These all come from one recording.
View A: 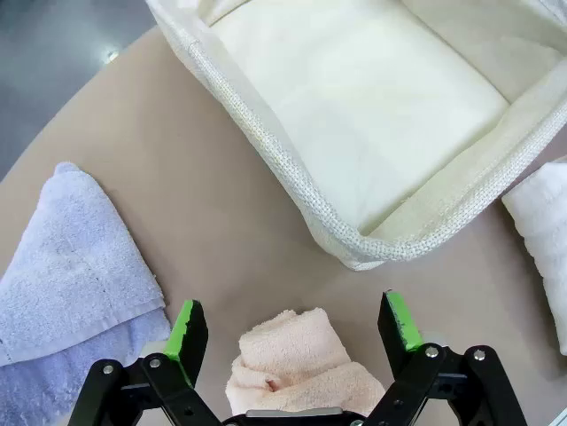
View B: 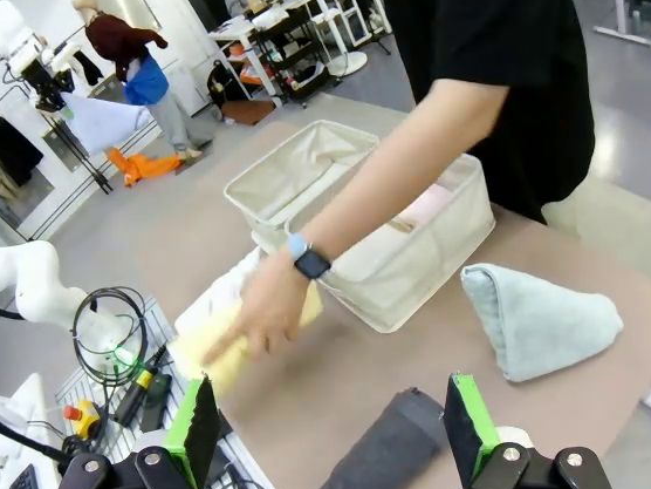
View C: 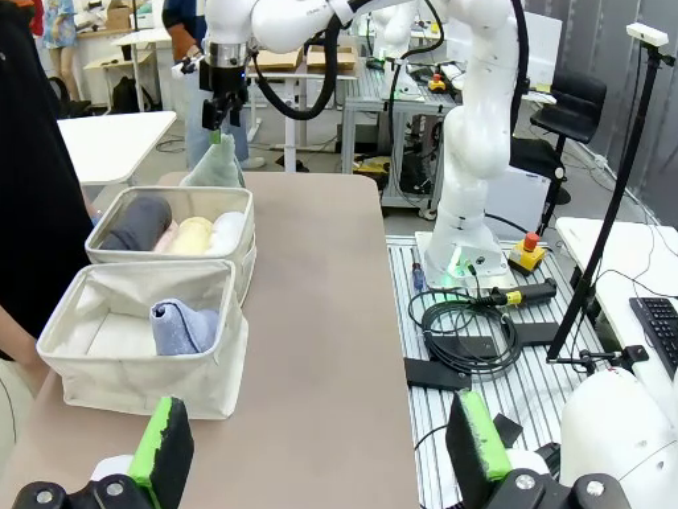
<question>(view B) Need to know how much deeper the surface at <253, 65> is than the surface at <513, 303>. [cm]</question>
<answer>272.8</answer>
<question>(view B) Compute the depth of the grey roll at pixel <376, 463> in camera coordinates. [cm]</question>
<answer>45.1</answer>
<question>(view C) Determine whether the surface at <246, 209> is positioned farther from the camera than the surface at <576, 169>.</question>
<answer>No.</answer>
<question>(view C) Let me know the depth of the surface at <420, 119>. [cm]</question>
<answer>277.3</answer>
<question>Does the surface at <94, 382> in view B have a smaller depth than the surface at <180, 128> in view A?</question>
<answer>No.</answer>
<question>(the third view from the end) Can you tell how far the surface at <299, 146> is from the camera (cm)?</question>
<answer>24.7</answer>
